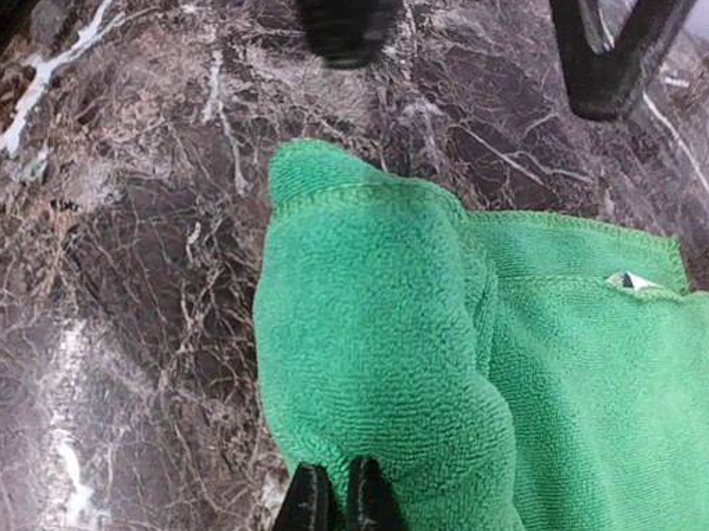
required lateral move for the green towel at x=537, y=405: Right
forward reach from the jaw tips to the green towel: 3.5 centimetres
